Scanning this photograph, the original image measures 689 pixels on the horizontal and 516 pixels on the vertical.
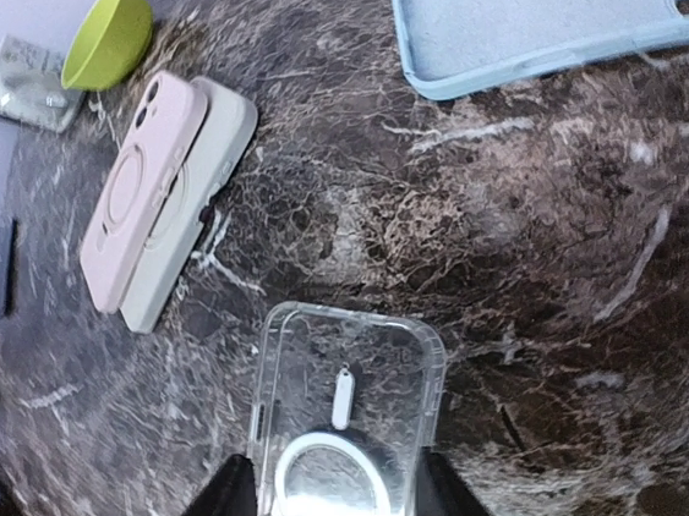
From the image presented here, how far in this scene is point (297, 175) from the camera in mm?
185

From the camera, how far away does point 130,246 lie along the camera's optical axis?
21.9 centimetres

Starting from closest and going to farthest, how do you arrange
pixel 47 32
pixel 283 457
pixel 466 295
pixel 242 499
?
pixel 242 499
pixel 466 295
pixel 283 457
pixel 47 32

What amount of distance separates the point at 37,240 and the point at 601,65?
55.0cm

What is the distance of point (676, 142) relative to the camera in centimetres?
10.1

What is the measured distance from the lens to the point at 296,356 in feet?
0.56

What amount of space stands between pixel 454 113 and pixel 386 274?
6.6 centimetres

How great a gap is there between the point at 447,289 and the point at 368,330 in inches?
1.31

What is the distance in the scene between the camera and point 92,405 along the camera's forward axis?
0.893 ft

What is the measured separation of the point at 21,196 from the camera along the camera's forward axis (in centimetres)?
51.2

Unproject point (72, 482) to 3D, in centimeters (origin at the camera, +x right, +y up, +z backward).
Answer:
(-24.7, -20.5, -28.8)

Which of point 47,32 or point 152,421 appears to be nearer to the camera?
point 152,421

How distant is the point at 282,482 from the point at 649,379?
0.482 feet

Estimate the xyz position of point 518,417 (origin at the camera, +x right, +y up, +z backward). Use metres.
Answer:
(0.055, -0.050, -0.119)

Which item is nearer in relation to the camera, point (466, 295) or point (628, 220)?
point (628, 220)

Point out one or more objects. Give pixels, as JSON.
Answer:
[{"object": "clear case", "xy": [346, 421]}]

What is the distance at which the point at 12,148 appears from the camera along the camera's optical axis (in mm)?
683

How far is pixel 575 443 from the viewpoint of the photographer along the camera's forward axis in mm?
107
